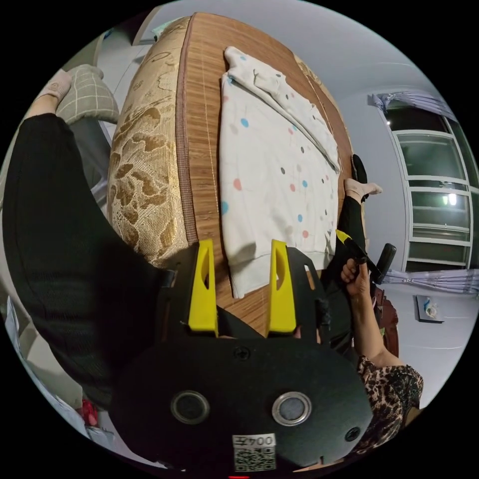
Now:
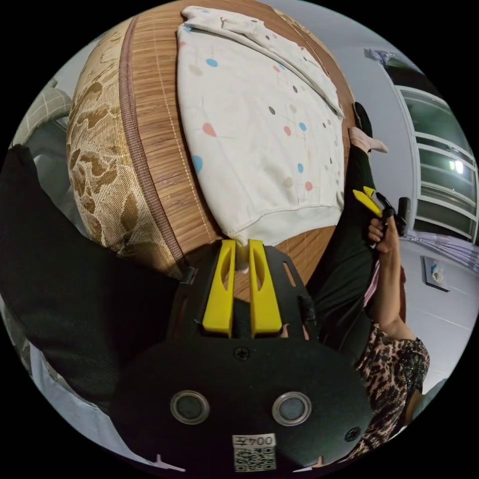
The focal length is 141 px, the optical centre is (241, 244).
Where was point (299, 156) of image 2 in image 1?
[300, 208]
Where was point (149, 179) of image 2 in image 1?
[191, 212]
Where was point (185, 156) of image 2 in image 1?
[217, 200]
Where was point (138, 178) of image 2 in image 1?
[183, 208]
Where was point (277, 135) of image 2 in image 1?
[284, 191]
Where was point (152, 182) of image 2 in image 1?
[193, 214]
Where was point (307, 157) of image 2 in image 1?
[306, 209]
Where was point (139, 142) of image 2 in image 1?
[188, 181]
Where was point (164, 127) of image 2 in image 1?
[206, 174]
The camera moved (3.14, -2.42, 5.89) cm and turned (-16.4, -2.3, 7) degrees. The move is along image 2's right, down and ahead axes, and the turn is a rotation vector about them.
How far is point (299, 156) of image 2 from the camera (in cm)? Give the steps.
In image 1: (300, 208)
Lens distortion: too large to triangulate
Estimated depth ≈ 29.2 cm
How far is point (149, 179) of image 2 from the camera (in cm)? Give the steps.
In image 1: (191, 212)
Lens distortion: too large to triangulate
Estimated depth ≈ 14.8 cm
